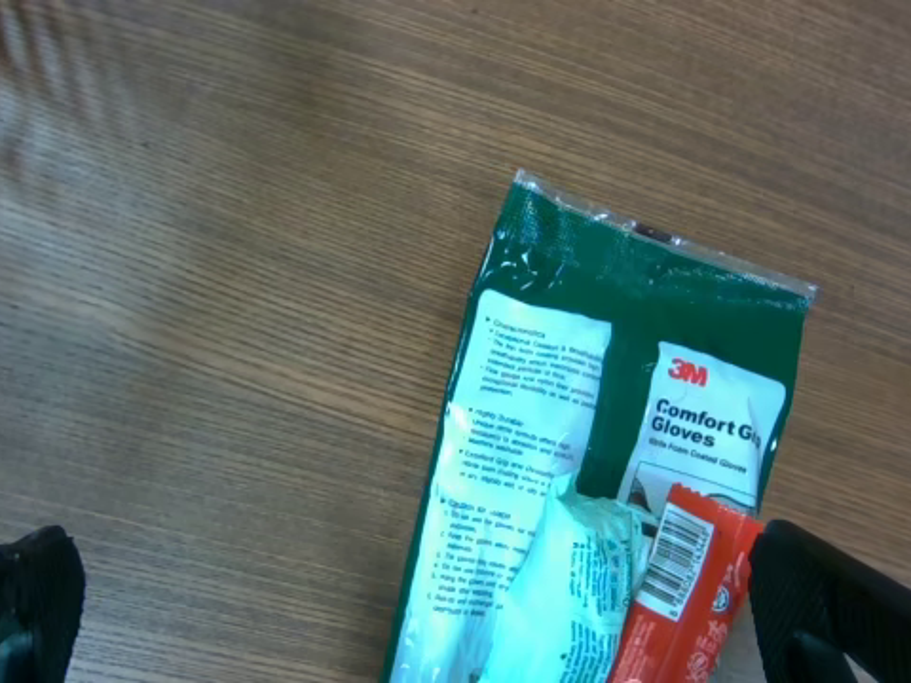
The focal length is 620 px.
Prompt: Gripper yanks the red tube-like pack sideways, camera view: which way does it go, left or right?
Response: Left.

Prompt: Would the horizontal pixel coordinate of the centre be smaller than that of the red tube-like pack?
Response: Yes.

